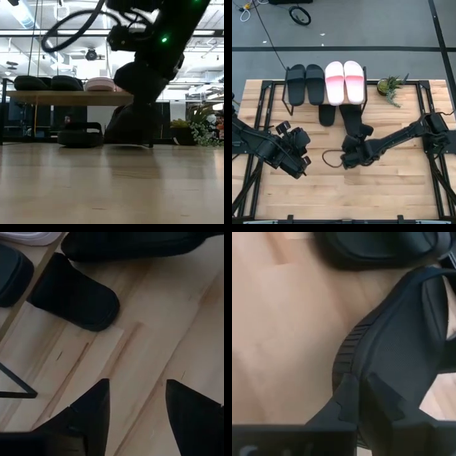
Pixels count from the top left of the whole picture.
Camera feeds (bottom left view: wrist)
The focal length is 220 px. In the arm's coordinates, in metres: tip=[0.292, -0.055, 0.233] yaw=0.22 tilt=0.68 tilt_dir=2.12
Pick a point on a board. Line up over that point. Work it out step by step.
Board: at (1, 315)
Where the gripper would land: (165, 408)
Error right in the image ≈ -0.184 m
Error up in the image ≈ 0.108 m
Image right, in the arm's axes = (cos(yaw), sin(yaw)) = (cos(0.22), sin(0.22)) = (0.976, 0.218)
Image up, in the arm's axes = (-sin(yaw), cos(yaw)) = (-0.218, 0.976)
Move = error right × image right + error up × image up = -0.184 × (0.976, 0.218) + 0.108 × (-0.218, 0.976) = (-0.203, 0.065) m
Goal = tip + move = (0.292, -0.055) + (-0.203, 0.065) = (0.089, 0.010) m
Distance to move = √((-0.203)² + 0.065²) = 0.213 m
Lined up to begin with (within 0.02 m)? 0.213 ≥ 0.02, so no
